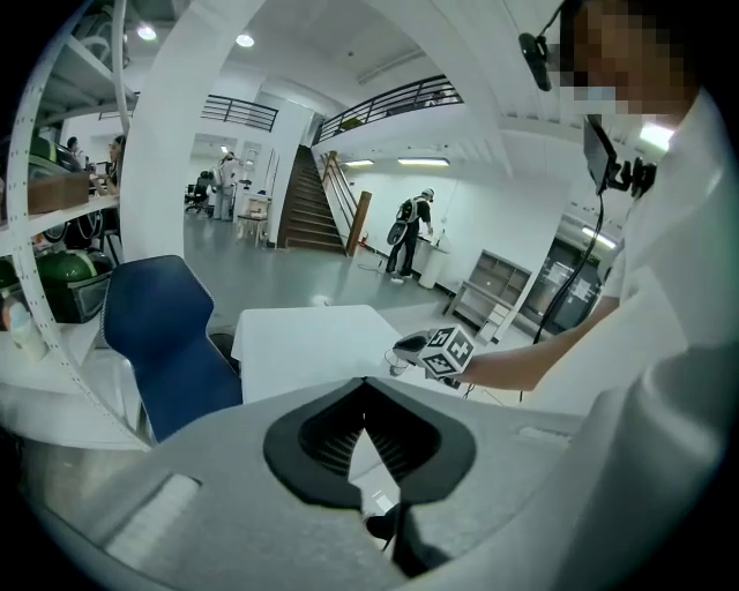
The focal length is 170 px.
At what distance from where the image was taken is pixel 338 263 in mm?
2794

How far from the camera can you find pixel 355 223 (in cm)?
318.7

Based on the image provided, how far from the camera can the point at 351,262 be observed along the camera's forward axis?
303.8cm

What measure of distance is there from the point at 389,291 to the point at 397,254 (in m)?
1.130

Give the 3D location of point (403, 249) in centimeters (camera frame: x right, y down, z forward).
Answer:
(68.3, -86.1, 327.6)

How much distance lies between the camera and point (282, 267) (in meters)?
2.046

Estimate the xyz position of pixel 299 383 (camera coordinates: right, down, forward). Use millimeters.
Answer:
(-184, 241, 422)

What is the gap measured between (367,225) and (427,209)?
1.986m

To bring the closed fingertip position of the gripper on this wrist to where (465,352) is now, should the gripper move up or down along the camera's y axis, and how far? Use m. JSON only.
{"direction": "down", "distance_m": 0.055}

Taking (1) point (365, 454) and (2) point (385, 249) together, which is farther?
(2) point (385, 249)

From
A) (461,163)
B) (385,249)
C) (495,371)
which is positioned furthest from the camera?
(385,249)

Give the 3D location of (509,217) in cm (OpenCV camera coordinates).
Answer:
(231.8, -126.1, 226.2)

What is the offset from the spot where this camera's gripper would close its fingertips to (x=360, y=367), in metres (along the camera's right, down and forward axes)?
(-0.032, 0.187, 0.435)

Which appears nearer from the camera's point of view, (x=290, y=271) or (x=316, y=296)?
(x=316, y=296)

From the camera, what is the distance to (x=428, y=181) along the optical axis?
3.214m

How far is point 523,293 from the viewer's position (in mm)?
2183

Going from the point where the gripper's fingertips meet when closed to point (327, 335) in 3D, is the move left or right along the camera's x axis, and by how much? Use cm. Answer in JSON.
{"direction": "left", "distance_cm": 16.0}

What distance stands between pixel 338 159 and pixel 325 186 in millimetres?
1390

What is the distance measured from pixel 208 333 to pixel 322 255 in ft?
7.391

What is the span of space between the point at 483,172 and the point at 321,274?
3.318 metres

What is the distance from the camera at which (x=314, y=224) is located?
326.0 centimetres

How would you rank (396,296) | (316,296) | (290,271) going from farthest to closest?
(396,296) → (290,271) → (316,296)

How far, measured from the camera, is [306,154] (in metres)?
4.450

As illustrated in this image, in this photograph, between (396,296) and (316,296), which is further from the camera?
(396,296)

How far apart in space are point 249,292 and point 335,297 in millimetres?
832

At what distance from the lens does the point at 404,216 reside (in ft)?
9.926

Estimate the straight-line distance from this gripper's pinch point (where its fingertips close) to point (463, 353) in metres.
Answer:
0.251
